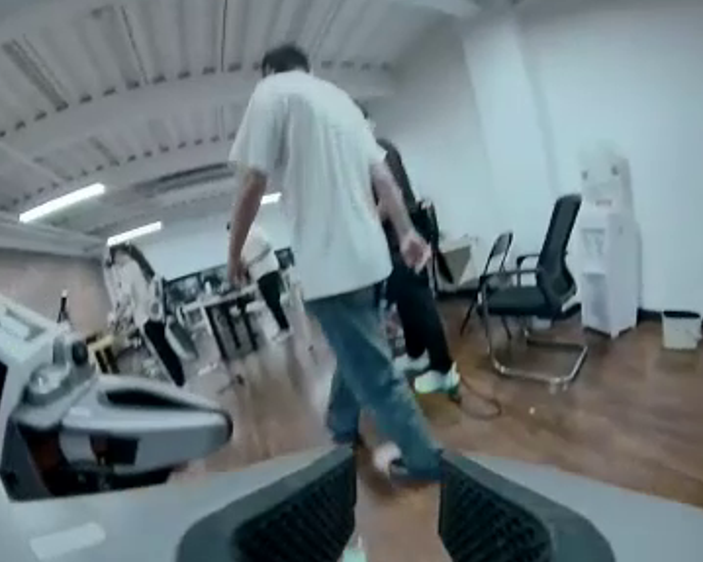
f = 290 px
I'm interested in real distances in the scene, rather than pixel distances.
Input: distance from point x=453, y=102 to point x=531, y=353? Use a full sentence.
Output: Point x=453, y=102 and point x=531, y=353 sit about 2.18 metres from each other.
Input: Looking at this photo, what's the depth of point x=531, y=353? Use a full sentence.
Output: The camera is separated from point x=531, y=353 by 1.54 metres.
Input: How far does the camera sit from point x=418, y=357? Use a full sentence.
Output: From where the picture was taken, point x=418, y=357 is about 1.68 metres away.
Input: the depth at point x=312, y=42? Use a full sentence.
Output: Point x=312, y=42 appears at a camera distance of 2.21 metres.
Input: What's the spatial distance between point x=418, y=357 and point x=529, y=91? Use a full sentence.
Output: A string stretched from point x=418, y=357 to point x=529, y=91 would measure 1.90 metres.
